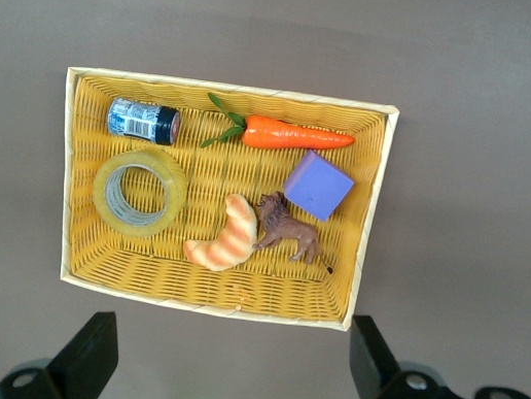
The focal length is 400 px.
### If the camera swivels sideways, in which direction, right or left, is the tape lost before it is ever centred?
Right

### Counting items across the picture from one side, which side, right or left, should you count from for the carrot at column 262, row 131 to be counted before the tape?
Right

